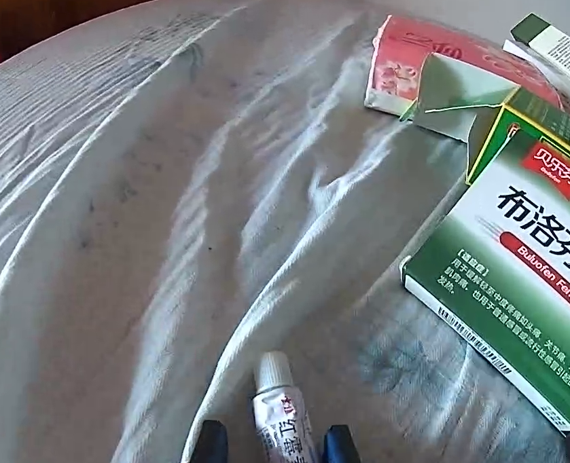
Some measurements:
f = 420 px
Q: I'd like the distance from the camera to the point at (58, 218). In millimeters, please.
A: The depth is 163 millimeters.
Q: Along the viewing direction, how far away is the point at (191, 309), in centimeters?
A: It's roughly 14.1 centimeters from the lens.
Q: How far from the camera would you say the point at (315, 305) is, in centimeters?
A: Depth: 14.6 centimeters.
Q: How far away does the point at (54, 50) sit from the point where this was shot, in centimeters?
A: Somewhere near 33.1 centimeters.
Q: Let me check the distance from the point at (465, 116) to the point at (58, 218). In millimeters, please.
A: Straight line: 211 millimeters.
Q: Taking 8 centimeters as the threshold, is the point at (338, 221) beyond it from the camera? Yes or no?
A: yes
